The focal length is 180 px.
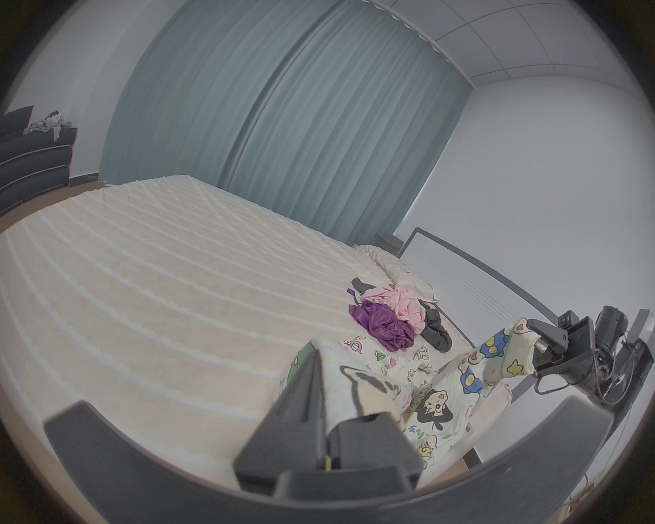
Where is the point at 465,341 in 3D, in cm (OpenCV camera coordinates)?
(83.4, 48.4, 84.0)

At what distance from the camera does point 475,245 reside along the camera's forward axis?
1030 mm

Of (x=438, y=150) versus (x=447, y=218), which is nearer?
(x=447, y=218)

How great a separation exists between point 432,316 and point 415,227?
1.220 metres

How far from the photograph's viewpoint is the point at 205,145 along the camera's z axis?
1.118 metres

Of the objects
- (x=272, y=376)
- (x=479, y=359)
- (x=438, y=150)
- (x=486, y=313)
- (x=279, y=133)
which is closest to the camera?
(x=479, y=359)

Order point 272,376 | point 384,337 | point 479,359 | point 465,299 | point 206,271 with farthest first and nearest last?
point 465,299 → point 384,337 → point 206,271 → point 272,376 → point 479,359

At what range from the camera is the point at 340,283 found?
2.445 feet

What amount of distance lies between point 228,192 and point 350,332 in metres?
1.198

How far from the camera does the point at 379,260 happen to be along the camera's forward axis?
51.57 inches

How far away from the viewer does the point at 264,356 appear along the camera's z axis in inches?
11.29

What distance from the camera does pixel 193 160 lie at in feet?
3.732

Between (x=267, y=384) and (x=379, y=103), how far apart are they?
2.011 meters

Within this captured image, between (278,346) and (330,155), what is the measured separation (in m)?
1.536

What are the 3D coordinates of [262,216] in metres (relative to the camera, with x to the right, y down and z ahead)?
(-0.387, -0.274, 1.023)

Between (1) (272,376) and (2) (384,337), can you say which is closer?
(1) (272,376)

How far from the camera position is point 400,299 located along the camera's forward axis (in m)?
0.643

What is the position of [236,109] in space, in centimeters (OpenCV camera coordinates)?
(-72.7, -122.6, 105.2)

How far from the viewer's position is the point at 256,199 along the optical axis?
144.1 cm

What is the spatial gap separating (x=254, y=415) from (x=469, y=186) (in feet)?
6.115

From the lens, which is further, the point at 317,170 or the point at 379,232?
the point at 379,232

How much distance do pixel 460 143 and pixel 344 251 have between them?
67.67 inches

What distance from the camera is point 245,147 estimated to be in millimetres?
1233
